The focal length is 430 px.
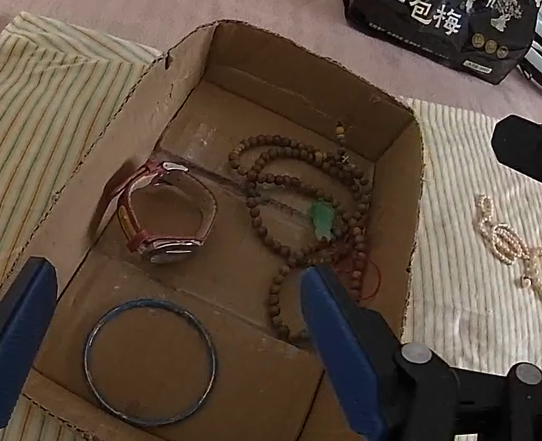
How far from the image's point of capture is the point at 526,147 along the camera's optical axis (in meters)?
0.137

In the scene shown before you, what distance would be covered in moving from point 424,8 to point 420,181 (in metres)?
0.263

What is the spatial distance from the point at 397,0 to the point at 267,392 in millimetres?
390

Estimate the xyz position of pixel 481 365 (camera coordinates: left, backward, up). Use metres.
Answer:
(-0.164, -0.282, -0.112)

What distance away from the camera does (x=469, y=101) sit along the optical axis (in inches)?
17.28

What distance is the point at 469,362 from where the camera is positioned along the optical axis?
0.919 feet

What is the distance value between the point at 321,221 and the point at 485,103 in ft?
1.025

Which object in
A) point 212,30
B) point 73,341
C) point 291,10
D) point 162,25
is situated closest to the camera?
point 73,341

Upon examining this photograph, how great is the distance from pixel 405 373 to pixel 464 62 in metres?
0.479

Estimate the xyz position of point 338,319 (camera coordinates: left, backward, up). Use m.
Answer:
(-0.016, -0.097, -0.023)

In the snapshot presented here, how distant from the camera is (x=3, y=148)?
235mm

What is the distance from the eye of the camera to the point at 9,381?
0.229 ft

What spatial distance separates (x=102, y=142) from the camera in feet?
0.652

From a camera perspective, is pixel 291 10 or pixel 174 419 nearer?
pixel 174 419

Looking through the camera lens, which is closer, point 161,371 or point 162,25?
point 161,371

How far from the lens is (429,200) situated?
339 millimetres

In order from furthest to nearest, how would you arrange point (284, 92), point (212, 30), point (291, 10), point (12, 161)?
point (291, 10)
point (284, 92)
point (212, 30)
point (12, 161)

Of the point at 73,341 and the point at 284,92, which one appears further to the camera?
the point at 284,92

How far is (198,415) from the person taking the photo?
208 mm

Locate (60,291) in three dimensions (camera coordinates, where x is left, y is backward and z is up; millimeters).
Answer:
(110, -207, -41)

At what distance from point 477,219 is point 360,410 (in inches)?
12.57

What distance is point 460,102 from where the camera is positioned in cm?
42.9

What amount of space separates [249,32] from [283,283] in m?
0.169
